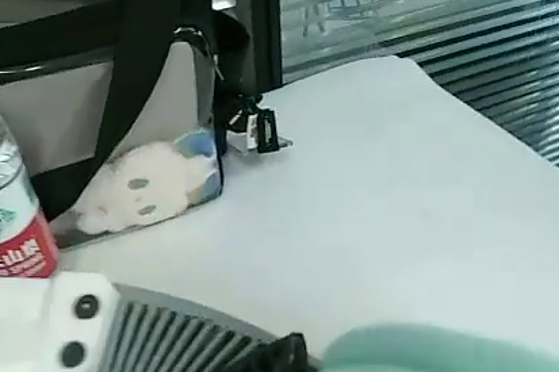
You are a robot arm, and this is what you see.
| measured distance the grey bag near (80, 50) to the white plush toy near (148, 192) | 0.13 m. |
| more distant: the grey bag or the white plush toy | The white plush toy. |
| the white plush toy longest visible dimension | 0.13 m. |
